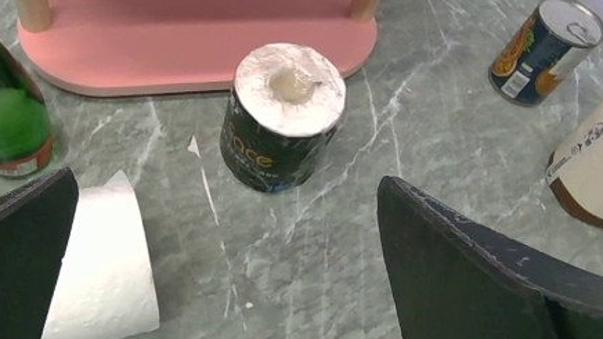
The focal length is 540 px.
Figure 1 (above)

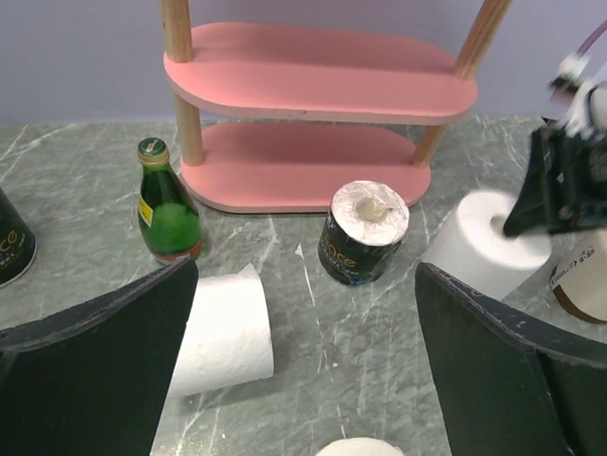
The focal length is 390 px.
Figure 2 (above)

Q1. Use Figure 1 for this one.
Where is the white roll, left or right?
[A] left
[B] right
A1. [A]

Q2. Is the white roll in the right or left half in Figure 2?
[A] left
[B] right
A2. [B]

